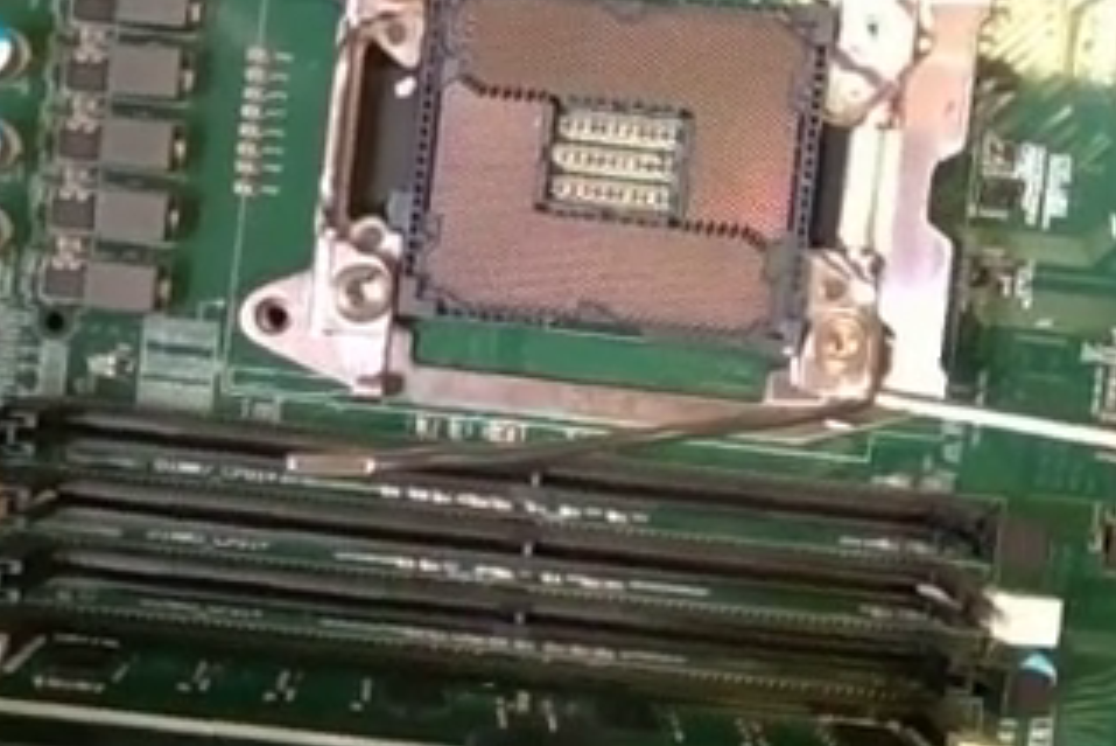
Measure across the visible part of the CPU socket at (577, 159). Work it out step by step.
Physical span ≈ 8.6 cm
Edges: (327, 131), (925, 198)
Span in pixels = √((925 - 327)² + (198 - 131)²) = 602 px
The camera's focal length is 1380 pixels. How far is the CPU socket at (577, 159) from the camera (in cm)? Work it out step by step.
Distance from the camera = focal length · physical span / span in pixels = 1380 · 8.6 / 602 = 19.7 cm
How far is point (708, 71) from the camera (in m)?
0.203
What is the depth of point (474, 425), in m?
0.204
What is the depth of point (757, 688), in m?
0.203
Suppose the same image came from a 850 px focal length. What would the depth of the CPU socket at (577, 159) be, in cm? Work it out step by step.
Distance from the camera = focal length · physical span / span in pixels = 850 · 8.6 / 602 = 12.1 cm
